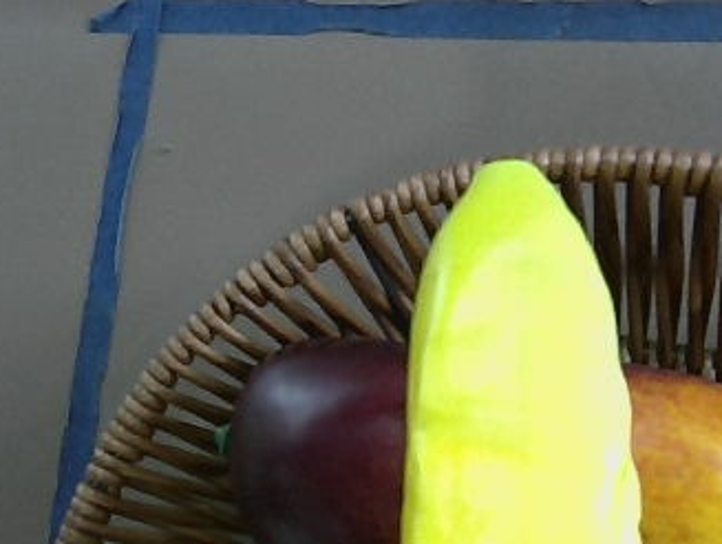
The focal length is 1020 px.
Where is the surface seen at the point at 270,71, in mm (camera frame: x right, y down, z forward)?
(-24, -53, 276)

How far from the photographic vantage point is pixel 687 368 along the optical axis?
222 mm

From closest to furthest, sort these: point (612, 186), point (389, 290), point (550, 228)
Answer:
point (550, 228) < point (612, 186) < point (389, 290)

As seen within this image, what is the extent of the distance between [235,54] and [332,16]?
2.8cm

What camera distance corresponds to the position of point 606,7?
253 millimetres

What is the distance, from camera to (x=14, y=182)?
293mm

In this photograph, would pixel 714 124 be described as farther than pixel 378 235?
Yes

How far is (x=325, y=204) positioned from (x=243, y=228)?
2.3 cm

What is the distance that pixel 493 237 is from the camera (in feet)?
0.511

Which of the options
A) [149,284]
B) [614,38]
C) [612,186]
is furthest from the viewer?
[149,284]

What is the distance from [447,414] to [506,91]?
0.132 m

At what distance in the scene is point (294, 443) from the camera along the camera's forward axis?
0.629 feet

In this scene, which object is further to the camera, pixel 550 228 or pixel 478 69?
pixel 478 69

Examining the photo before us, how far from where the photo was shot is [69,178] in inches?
11.34

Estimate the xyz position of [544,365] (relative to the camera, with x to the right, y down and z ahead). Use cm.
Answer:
(2.6, 1.3, 14.4)

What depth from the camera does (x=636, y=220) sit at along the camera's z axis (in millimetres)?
205

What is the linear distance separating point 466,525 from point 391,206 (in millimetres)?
87

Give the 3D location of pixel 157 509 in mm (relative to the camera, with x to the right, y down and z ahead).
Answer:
(-46, 54, 227)

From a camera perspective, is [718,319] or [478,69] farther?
[478,69]

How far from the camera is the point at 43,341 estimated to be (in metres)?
0.282

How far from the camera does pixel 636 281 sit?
21.6cm

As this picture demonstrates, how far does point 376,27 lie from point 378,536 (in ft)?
0.464

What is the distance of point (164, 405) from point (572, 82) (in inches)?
4.90
